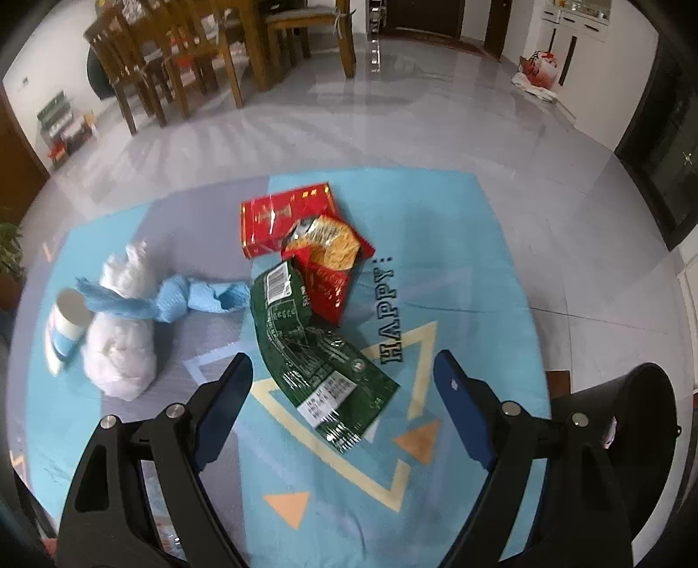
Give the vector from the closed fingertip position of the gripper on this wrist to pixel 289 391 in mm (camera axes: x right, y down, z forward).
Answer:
(-33, 25, 14)

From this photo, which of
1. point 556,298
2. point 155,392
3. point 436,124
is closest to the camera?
point 155,392

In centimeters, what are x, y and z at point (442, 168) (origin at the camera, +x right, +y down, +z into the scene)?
(30.8, -37.0, 76.9)

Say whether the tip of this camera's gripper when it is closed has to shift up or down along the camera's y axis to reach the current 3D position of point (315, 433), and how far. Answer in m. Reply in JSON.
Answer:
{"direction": "down", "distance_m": 0.067}

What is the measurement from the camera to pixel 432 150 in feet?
2.689

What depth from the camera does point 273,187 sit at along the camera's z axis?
0.275 metres

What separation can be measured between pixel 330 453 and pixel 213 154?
1073mm

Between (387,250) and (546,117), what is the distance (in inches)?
73.36

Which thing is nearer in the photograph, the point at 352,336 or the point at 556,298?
the point at 352,336

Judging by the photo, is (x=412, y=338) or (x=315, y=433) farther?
(x=412, y=338)

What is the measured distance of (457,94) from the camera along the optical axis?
111.8 centimetres

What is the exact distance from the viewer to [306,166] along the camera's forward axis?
2.568 ft

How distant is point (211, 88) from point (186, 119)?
0.447 meters

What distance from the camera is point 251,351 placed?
19.2 centimetres

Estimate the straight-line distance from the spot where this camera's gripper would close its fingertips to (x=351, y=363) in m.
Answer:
0.025

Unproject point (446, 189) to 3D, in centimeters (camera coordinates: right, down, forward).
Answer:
(11.1, -10.5, 27.0)

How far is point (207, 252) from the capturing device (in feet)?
0.780

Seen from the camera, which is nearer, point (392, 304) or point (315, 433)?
point (315, 433)

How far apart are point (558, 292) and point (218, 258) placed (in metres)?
0.758

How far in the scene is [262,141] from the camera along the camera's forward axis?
2.897 ft

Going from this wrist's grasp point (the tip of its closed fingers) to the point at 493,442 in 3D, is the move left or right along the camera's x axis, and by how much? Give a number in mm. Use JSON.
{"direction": "right", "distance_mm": 41}

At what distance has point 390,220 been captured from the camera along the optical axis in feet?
0.813

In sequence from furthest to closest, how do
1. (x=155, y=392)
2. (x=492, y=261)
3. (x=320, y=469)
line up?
(x=492, y=261) > (x=155, y=392) > (x=320, y=469)

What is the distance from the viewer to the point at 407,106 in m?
0.997

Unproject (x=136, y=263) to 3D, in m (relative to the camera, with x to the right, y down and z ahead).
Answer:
(-0.189, -0.019, 0.188)

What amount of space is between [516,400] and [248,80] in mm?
1987

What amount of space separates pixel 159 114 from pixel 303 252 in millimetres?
1653
